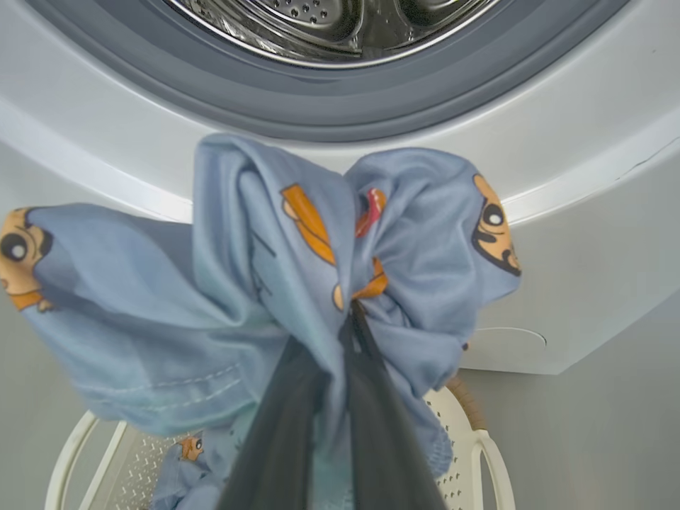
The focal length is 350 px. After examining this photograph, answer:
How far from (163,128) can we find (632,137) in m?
0.257

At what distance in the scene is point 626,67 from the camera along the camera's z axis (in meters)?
0.155

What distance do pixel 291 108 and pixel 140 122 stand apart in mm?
87

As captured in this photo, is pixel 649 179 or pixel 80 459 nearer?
pixel 649 179

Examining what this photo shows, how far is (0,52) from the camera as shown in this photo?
0.550 ft

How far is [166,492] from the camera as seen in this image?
0.275 metres

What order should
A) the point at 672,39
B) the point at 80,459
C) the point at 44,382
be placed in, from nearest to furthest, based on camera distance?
the point at 672,39
the point at 80,459
the point at 44,382

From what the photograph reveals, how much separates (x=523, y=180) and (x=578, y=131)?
1.48 inches

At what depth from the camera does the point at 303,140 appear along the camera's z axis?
0.685 ft

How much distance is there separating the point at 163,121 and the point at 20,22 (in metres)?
0.075

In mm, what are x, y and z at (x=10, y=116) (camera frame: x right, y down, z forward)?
(-189, -80, 193)

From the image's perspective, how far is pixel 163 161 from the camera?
0.719ft

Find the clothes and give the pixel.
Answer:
[256,283]

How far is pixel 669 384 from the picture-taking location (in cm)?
42.8

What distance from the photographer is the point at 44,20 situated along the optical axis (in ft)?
0.516

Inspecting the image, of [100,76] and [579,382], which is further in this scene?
[579,382]

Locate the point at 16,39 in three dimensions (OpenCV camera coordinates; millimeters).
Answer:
(-160, -107, 163)

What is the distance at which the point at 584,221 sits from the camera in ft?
0.690
